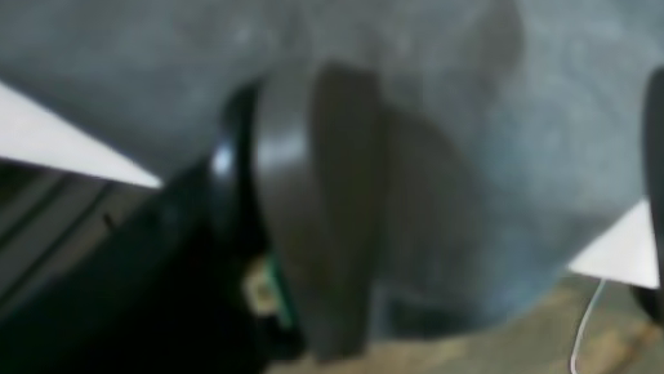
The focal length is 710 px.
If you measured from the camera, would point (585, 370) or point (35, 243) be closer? point (35, 243)
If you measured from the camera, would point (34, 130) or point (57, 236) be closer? point (34, 130)
